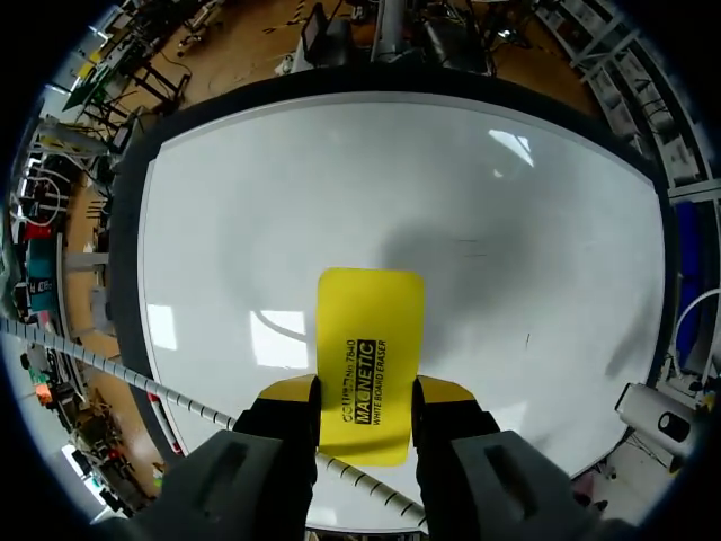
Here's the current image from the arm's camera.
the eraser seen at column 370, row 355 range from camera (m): 0.095
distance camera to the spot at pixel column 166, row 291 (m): 0.200
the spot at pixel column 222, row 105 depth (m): 0.192
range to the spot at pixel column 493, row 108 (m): 0.177
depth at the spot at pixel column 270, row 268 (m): 0.194
